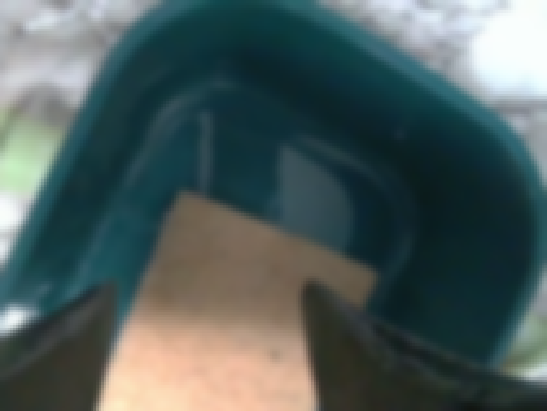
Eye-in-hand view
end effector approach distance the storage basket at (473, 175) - 45 millimeters
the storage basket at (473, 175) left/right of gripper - right
